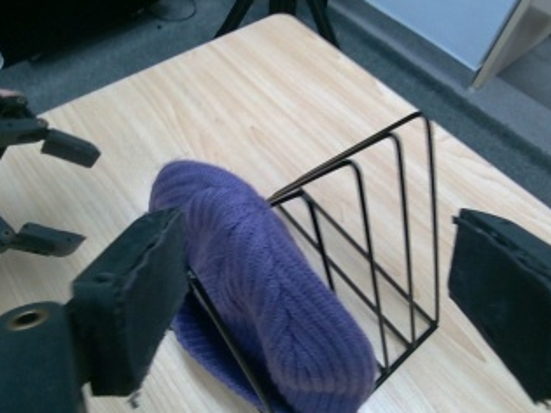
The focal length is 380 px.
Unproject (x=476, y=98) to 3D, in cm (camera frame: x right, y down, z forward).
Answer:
(71.5, -38.2, 132.5)

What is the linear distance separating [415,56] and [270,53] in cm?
113.1

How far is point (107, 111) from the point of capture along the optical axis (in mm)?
446

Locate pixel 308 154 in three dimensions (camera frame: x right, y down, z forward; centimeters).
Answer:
(3.7, -5.7, 42.0)

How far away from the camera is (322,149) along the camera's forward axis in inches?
16.73

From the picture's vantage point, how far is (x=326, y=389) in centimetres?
19.1

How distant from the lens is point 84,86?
1299 millimetres

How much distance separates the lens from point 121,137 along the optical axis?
1.399ft

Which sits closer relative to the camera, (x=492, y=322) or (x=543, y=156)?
(x=492, y=322)

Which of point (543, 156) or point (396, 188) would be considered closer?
point (396, 188)

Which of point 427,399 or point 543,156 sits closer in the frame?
point 427,399

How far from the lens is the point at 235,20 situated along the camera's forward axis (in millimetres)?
1346

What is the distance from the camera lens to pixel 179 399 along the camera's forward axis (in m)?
0.289

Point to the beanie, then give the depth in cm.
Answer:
[265, 279], 16.1 cm

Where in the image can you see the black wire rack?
(378, 233)

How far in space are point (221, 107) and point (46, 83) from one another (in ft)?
3.759

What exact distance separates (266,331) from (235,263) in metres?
0.035

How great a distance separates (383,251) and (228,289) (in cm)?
21.7

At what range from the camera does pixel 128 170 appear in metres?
0.403
